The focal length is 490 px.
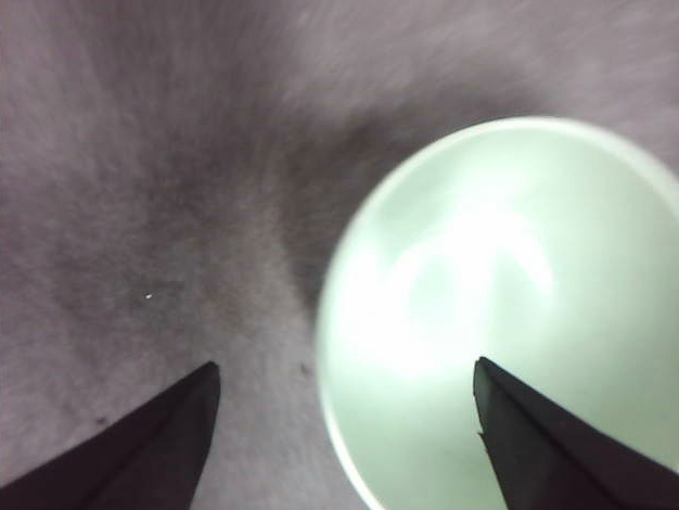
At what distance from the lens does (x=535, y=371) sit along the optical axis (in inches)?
7.46

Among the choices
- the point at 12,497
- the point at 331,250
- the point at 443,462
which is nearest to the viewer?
the point at 12,497

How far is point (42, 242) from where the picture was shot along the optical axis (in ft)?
0.58

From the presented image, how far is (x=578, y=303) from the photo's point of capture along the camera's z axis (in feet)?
0.61

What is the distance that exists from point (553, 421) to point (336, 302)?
7.1cm

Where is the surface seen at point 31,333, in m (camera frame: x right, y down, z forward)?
(-0.108, 0.028, 0.176)

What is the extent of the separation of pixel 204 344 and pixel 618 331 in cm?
15.4

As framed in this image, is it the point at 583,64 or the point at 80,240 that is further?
the point at 583,64

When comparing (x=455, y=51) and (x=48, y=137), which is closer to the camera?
(x=48, y=137)

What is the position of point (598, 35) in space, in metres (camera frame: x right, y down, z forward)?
(0.113, -0.096, 0.213)

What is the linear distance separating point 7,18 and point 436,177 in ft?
0.53

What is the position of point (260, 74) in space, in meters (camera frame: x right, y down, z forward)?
(-0.030, -0.069, 0.189)

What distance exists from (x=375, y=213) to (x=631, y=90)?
0.15m

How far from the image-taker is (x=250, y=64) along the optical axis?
188 mm

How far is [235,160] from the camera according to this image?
7.36 inches

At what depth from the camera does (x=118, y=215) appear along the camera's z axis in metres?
0.18

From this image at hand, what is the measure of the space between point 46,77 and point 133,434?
0.480ft

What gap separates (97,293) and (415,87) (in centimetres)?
14.4

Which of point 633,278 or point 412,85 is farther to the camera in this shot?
point 412,85

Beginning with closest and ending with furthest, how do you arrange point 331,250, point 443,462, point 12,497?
point 12,497
point 443,462
point 331,250

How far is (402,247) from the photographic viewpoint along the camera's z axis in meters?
0.18

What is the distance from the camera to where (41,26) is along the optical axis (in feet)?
0.58

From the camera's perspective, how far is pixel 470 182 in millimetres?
171
